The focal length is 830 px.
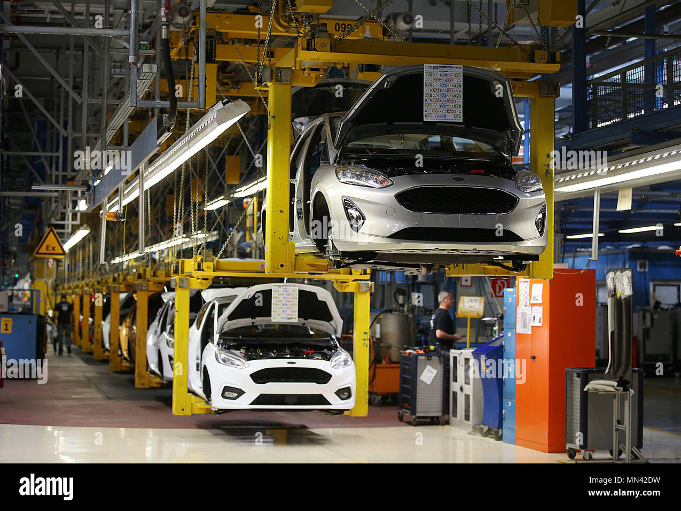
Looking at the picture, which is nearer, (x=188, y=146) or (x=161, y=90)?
(x=188, y=146)

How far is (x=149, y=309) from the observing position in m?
17.9

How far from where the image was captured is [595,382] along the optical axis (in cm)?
818

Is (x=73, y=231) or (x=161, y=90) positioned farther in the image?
(x=73, y=231)

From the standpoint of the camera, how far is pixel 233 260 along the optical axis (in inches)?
387

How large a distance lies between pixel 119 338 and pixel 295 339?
10.6m

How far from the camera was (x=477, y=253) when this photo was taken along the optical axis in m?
6.34

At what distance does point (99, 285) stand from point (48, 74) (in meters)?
8.23

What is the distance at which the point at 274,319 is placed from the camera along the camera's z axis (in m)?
9.86

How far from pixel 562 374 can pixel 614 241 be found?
15.2 meters

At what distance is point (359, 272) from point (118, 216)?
3689mm

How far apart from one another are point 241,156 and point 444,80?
9.88 metres

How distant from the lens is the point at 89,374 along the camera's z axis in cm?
1842

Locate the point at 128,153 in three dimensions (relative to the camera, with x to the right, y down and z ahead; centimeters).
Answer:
(-271, -130, 1057)

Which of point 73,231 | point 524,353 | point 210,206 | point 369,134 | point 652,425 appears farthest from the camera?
point 73,231

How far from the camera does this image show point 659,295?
2395cm

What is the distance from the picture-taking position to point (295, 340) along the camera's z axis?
1002cm

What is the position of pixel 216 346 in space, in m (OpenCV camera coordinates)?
(-1.44, 1.05, 9.53)

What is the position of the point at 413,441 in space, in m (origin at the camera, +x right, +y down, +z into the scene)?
(0.86, 2.20, 9.80)

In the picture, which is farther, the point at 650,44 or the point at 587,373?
the point at 650,44

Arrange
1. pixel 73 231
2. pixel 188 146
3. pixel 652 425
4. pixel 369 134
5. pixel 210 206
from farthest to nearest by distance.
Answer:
1. pixel 73 231
2. pixel 210 206
3. pixel 652 425
4. pixel 188 146
5. pixel 369 134

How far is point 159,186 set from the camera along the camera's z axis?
60.8 feet

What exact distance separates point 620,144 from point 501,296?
27.1 ft
